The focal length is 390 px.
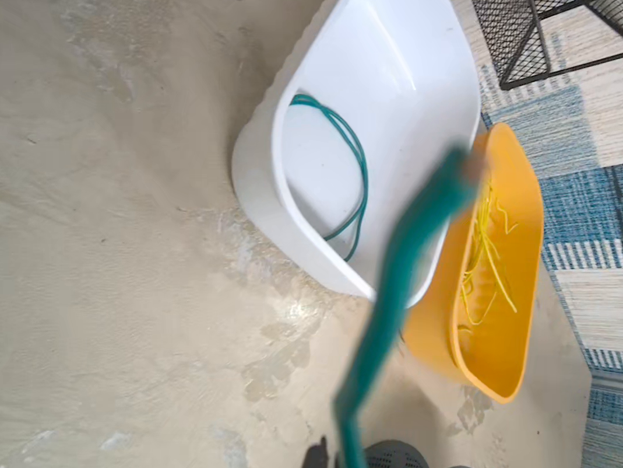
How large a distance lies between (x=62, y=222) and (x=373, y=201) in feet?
0.740

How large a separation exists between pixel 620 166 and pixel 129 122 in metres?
0.594

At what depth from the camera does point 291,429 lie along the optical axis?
10.70 inches

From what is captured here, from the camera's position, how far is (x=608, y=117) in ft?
1.553

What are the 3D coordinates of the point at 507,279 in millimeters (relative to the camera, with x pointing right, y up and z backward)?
(230, -50, -445)

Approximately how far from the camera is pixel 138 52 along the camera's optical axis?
22.0cm

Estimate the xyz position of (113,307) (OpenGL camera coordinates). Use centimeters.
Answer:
(-10.0, -3.5, -20.4)

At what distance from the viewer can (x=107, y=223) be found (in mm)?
205

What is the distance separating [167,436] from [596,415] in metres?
0.977

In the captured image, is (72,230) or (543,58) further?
(543,58)

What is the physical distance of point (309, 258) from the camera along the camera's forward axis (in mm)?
243

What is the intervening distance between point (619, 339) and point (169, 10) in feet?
3.044

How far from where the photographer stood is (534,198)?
45.2 cm

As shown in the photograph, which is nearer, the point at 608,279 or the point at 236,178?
the point at 236,178

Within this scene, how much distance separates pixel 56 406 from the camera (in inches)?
7.33

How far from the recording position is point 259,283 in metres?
0.262

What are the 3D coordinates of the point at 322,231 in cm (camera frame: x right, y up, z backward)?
(0.9, 0.2, -29.8)

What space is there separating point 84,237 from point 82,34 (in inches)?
3.68

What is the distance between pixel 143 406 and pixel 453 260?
0.245 metres

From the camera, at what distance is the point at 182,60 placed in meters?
0.235

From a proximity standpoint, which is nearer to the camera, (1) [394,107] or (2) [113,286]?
(2) [113,286]

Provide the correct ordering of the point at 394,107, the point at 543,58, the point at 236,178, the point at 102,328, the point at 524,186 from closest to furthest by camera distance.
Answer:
the point at 102,328 → the point at 236,178 → the point at 394,107 → the point at 543,58 → the point at 524,186

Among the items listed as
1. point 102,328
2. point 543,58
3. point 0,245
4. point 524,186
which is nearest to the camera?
point 0,245
